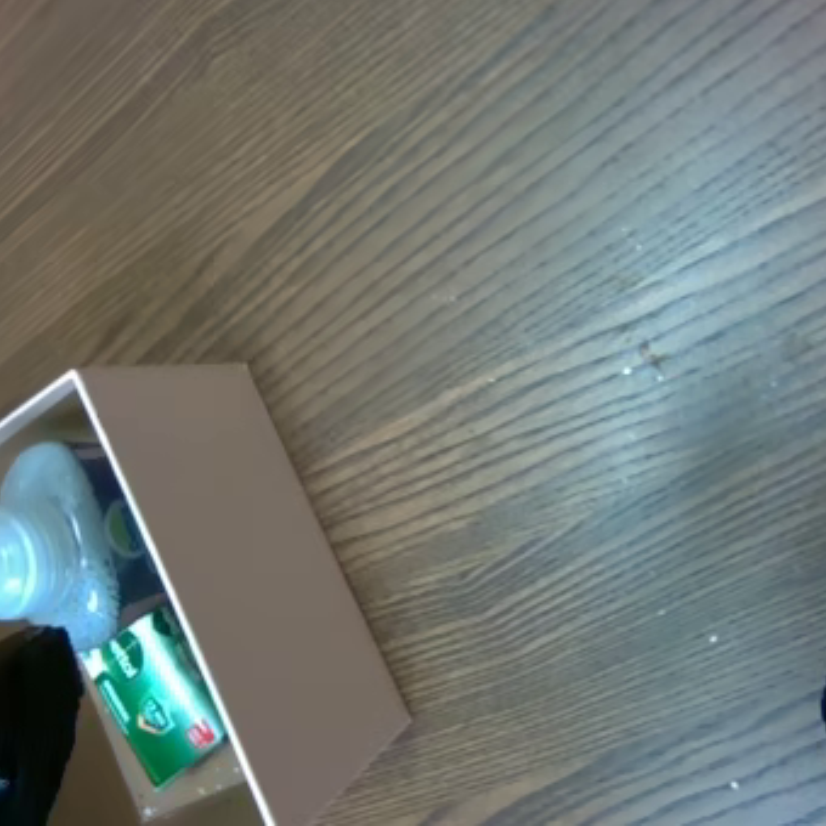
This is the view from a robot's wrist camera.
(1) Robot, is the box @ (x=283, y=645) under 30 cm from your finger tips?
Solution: yes
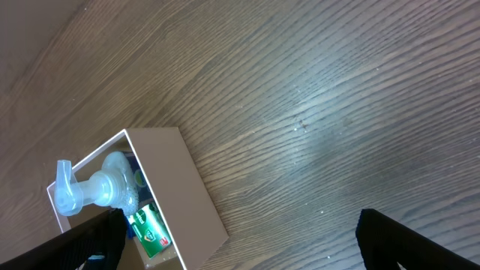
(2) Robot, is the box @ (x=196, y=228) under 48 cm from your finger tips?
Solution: yes
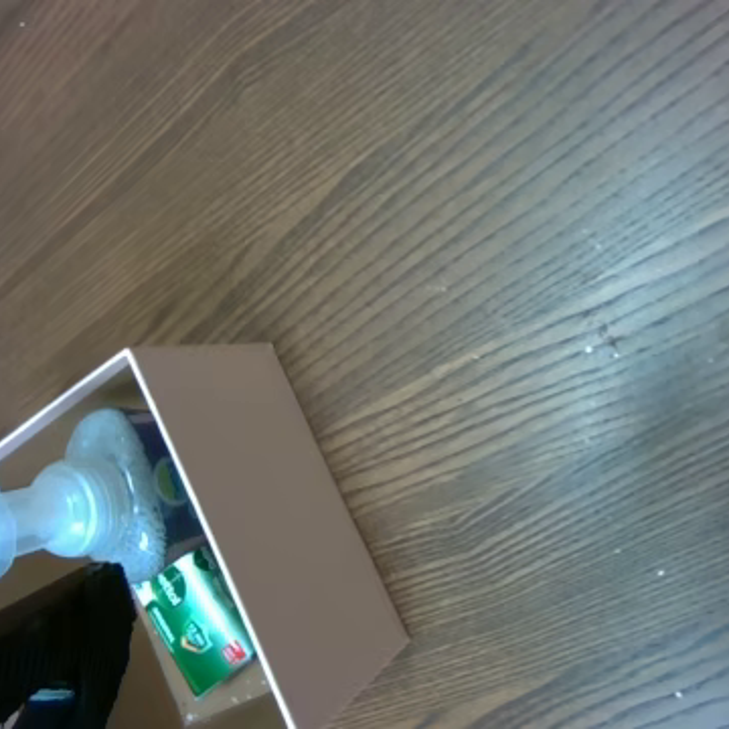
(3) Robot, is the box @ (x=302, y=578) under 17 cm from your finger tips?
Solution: no
